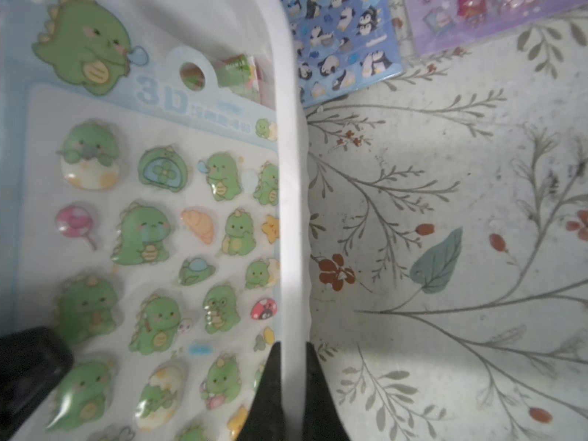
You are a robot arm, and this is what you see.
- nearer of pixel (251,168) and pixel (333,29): pixel (251,168)
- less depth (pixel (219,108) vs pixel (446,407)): pixel (219,108)
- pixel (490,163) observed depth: 4.6 inches
